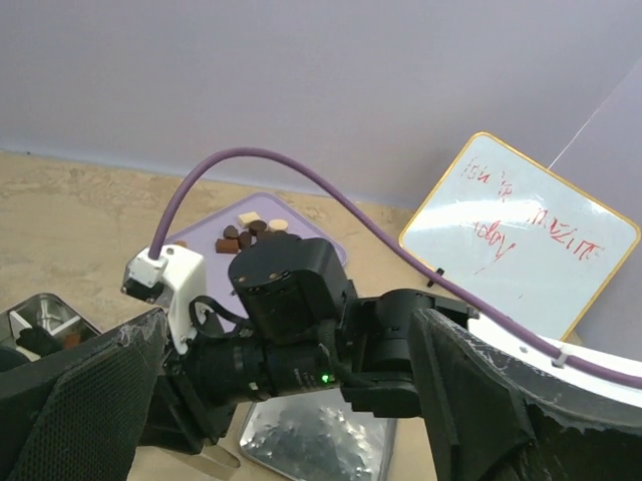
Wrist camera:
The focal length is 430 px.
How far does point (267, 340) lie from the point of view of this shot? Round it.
31 cm.
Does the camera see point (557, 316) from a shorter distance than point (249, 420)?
No.
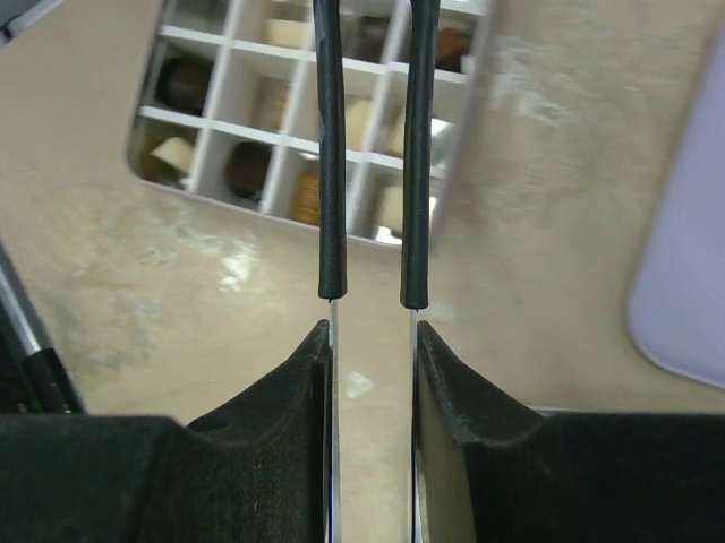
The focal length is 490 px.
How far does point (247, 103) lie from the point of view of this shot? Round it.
31 cm.
